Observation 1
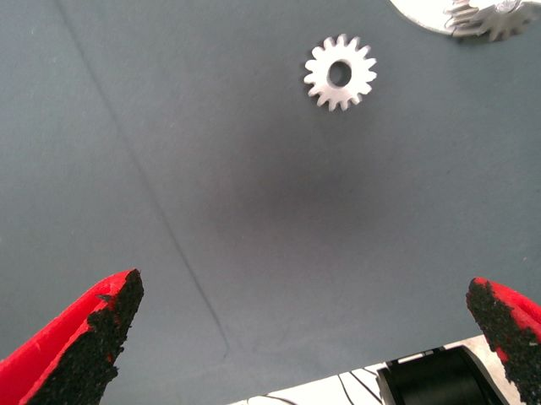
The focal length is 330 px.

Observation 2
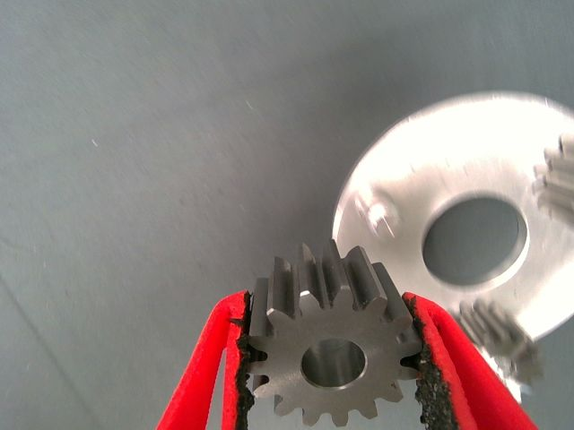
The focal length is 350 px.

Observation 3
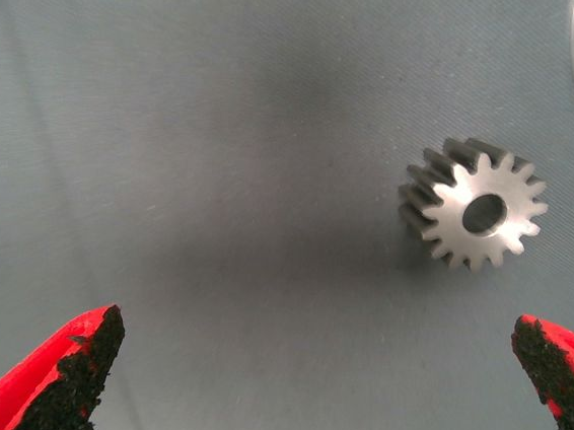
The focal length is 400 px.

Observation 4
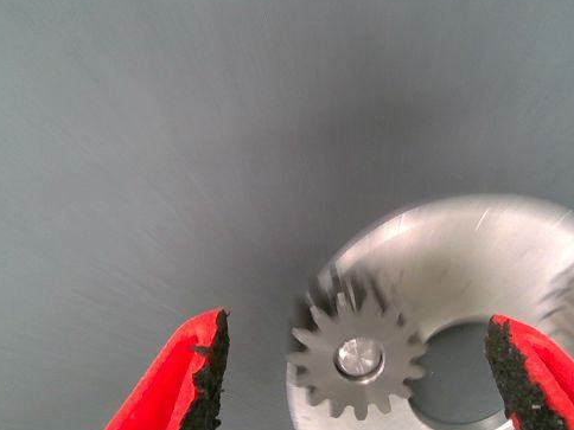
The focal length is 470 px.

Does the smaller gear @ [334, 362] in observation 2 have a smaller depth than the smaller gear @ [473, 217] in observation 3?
Yes
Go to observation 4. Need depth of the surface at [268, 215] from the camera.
Approx. 17.0 centimeters
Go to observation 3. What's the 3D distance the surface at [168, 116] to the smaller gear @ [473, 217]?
Approx. 11.6 centimeters
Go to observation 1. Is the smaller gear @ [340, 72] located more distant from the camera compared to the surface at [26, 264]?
No
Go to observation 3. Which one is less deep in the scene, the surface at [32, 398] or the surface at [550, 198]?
The surface at [32, 398]
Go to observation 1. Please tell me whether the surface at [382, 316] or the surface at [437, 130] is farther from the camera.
The surface at [382, 316]
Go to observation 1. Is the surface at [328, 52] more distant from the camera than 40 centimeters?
No
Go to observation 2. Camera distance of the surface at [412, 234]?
Approx. 17.5 centimeters
